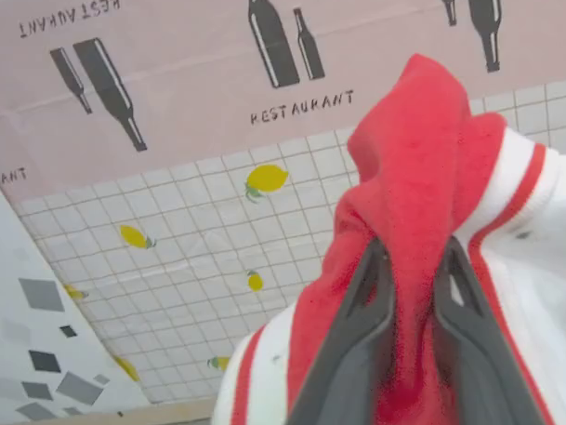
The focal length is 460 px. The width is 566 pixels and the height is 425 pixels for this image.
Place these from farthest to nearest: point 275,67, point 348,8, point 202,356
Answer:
point 202,356 > point 275,67 > point 348,8

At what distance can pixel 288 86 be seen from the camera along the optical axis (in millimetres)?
733

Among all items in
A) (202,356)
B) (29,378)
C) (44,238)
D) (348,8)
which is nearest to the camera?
(348,8)

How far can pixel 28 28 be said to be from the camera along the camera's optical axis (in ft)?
2.54

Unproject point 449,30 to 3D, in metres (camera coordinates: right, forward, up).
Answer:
(0.243, 0.641, 0.274)

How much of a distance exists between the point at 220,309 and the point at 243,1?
57.9 cm

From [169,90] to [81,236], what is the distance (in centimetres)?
34.7

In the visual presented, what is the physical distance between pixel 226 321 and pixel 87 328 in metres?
0.29

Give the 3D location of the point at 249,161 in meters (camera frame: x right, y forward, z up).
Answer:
(-0.053, 0.807, 0.087)

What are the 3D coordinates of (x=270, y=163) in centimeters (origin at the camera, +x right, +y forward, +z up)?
(-1.8, 80.0, 8.4)

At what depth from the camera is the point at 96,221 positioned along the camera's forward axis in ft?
3.03

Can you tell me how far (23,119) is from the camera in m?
0.85

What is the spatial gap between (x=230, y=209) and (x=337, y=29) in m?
0.36

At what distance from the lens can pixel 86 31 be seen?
29.87 inches

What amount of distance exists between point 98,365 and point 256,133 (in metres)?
0.67

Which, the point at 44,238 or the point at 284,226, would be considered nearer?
the point at 284,226

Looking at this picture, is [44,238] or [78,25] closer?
[78,25]

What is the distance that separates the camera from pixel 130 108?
80.4 centimetres

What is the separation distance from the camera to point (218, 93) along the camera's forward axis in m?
0.76

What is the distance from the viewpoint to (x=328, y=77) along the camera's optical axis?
713 millimetres

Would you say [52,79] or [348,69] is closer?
[348,69]

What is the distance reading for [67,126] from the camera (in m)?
0.84

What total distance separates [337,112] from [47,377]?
35.67 inches
